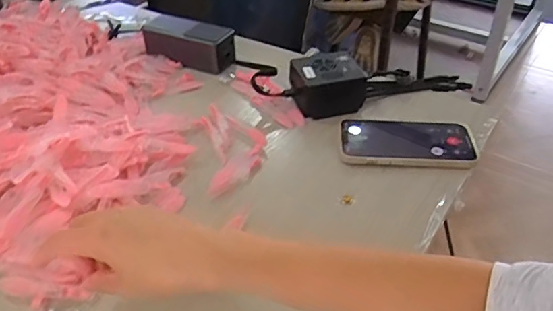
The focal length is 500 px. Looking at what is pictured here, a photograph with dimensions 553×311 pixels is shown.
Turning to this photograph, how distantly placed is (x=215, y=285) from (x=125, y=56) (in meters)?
0.48

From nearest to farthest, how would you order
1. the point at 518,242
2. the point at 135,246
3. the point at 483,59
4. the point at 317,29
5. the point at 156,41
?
the point at 135,246, the point at 156,41, the point at 518,242, the point at 317,29, the point at 483,59

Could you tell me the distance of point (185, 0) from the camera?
222.3 cm

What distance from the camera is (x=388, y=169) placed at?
526 millimetres

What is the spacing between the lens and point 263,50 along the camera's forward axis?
29.42 inches

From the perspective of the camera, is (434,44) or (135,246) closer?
(135,246)

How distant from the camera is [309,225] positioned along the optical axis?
18.89 inches

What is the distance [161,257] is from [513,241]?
147.1 cm

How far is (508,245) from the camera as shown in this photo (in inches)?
60.33

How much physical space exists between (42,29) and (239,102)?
0.36 metres

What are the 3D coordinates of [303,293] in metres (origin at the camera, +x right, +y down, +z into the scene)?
(0.018, 0.091, 0.329)

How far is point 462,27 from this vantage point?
95.29 inches

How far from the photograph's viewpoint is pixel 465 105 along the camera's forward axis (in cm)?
61.6

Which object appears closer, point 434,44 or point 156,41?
point 156,41

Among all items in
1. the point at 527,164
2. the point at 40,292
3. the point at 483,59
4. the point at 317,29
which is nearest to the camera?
the point at 40,292

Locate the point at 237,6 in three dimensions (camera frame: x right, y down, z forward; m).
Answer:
(-0.174, -0.659, 2.197)

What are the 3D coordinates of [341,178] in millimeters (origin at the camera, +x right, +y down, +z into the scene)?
(68, 24, 523)

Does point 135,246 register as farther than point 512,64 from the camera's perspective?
No

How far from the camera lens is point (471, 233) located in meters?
1.52

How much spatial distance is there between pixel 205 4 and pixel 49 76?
1.69 metres

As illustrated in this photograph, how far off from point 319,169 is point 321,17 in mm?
1519

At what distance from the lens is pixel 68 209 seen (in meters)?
0.45

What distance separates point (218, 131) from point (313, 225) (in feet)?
0.53
